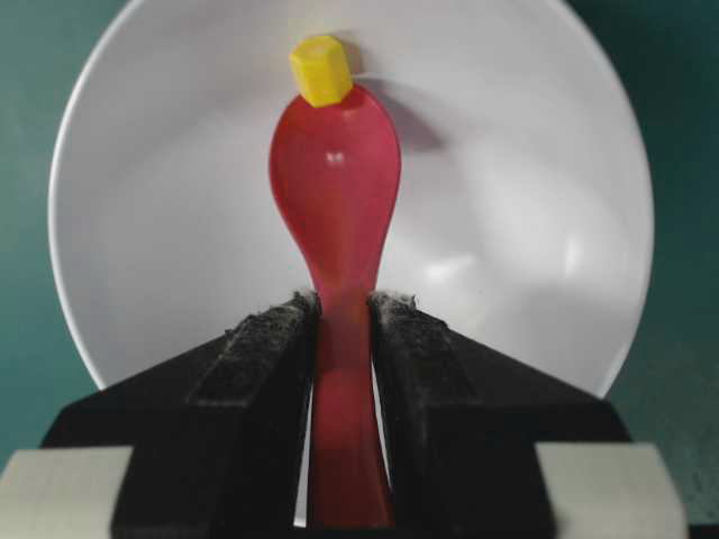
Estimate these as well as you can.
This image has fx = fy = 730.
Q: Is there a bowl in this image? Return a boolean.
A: True
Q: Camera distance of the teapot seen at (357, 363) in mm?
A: Not in the image.
